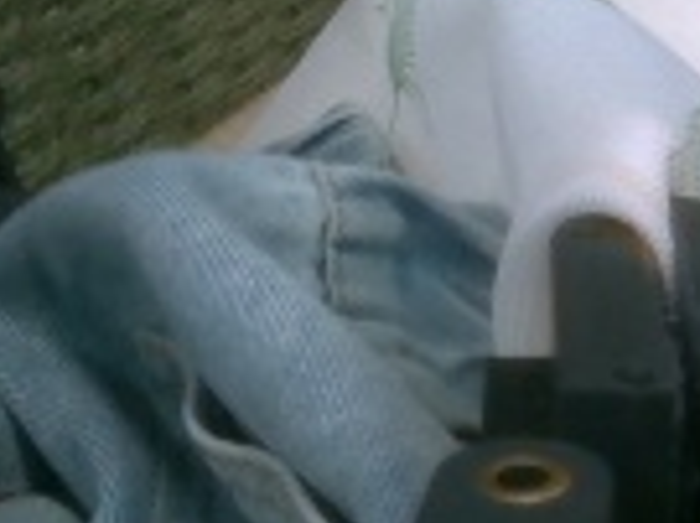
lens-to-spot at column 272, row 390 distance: 126 mm.
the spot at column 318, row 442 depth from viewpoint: 123 mm.
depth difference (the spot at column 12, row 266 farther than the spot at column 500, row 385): 74 mm.
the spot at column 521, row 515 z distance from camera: 67 mm.
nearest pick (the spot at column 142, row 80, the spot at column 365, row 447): The spot at column 365, row 447.
